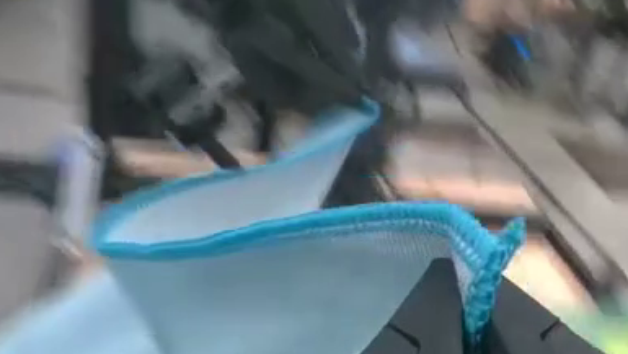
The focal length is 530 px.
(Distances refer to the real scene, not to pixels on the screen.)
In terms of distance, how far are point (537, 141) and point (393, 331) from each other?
4.168 m

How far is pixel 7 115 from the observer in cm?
319.2

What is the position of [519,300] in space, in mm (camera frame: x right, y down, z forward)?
(32, 20, 79)

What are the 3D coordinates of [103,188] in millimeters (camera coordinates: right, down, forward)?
(-292, 17, 801)

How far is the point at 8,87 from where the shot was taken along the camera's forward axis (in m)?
3.430

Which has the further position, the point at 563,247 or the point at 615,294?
the point at 563,247

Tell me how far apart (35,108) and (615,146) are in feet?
13.522

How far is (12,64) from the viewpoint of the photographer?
3.584 metres

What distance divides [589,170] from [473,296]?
3925 millimetres

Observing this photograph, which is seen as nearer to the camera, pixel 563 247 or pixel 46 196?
pixel 46 196

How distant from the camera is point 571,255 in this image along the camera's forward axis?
868mm

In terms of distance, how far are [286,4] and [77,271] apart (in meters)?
0.494

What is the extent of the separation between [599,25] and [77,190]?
5217 mm

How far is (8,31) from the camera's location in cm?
393.5

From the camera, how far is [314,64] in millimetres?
301

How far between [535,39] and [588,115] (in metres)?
0.874

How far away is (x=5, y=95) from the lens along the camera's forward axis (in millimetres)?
3395

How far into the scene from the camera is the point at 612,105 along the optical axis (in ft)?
15.623

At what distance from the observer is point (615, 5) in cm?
463.0

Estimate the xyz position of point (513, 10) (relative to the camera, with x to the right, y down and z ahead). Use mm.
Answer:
(1864, -1567, 4772)
